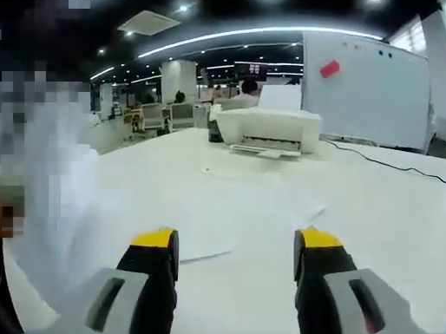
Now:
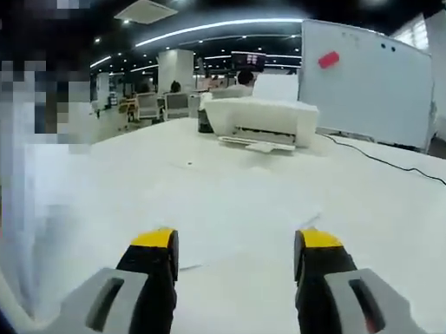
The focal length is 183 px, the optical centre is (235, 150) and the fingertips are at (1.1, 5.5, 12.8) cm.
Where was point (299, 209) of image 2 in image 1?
[303, 209]
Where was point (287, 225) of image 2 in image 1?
[289, 225]
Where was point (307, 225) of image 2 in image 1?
[308, 223]
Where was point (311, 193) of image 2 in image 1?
[317, 192]
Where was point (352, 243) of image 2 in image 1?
[355, 243]
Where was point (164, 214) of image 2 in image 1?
[175, 217]
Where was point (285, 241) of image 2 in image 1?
[286, 241]
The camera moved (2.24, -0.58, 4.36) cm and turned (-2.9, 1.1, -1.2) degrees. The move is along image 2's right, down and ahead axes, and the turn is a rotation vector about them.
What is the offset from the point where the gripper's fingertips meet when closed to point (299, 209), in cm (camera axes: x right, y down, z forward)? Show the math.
Same point in image 1: (303, 209)
Lens distortion: too large to triangulate
Estimated depth ≈ 29.9 cm
Right of the camera ≈ 11.4 cm
Down from the camera ≈ 10.5 cm
Offset = (right, down, depth) − fingertips = (11.4, 10.5, 29.9) − (1.1, 5.5, 12.8) = (10.3, 5.0, 17.1) cm
Would closing now pinch that exact spot? no
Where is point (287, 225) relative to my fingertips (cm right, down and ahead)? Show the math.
Same point in image 1: (289, 225)
Lens distortion: too large to triangulate
Estimated depth ≈ 26.2 cm
Right of the camera ≈ 8.1 cm
Down from the camera ≈ 11.8 cm
Offset = (right, down, depth) − fingertips = (8.1, 11.8, 26.2) − (1.1, 5.5, 12.8) = (7.0, 6.3, 13.4) cm
Would closing now pinch that exact spot? no
